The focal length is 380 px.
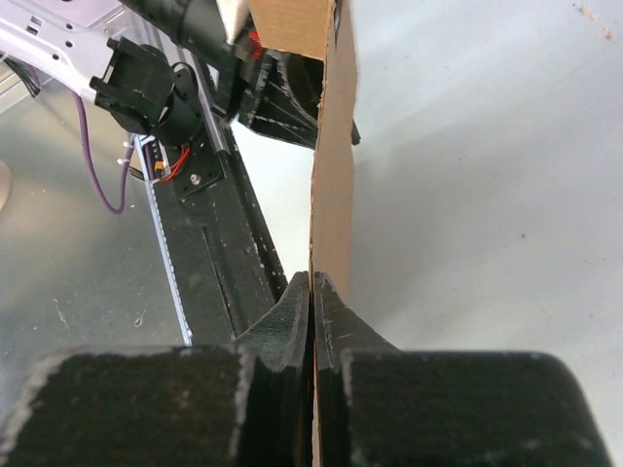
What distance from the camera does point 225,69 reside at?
23.3 centimetres

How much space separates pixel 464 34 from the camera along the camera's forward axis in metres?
0.453

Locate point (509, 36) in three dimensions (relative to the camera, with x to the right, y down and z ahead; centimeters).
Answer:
(22.4, -23.1, 43.5)

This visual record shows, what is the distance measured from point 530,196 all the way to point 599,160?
73mm

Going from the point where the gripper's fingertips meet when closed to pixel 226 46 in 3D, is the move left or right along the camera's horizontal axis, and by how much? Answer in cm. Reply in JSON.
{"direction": "left", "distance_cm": 5.2}

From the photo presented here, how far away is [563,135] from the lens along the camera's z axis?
39.3 centimetres

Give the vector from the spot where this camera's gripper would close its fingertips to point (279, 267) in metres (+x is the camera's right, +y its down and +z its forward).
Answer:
(-0.042, 0.021, 0.311)

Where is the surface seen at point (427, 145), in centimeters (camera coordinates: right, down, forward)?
(12.8, -10.4, 43.6)

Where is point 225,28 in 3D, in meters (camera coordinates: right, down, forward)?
(-0.053, -0.122, 0.222)

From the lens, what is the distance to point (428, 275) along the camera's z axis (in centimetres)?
40.4

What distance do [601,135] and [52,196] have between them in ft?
2.471

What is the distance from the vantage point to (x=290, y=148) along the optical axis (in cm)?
49.2

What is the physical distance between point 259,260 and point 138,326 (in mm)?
190

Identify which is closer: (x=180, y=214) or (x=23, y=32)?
(x=23, y=32)

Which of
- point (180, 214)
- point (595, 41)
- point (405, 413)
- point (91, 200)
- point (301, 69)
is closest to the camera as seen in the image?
point (405, 413)

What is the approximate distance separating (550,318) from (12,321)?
2.362ft

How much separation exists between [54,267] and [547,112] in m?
0.689

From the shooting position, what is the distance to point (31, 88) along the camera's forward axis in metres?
0.684

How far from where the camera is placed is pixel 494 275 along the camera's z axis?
0.385 metres

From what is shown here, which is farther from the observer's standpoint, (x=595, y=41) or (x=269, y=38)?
(x=595, y=41)

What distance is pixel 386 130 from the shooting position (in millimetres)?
456

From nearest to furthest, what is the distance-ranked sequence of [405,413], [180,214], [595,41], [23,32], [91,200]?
[405,413] → [23,32] → [595,41] → [180,214] → [91,200]

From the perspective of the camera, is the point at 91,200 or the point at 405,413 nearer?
the point at 405,413

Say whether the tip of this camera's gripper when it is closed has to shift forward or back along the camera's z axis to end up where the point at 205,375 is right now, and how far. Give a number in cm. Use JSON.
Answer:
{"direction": "back", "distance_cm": 11.7}

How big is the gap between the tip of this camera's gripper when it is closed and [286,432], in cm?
9.2

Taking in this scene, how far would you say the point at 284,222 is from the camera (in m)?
0.471

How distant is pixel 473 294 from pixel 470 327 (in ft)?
0.109
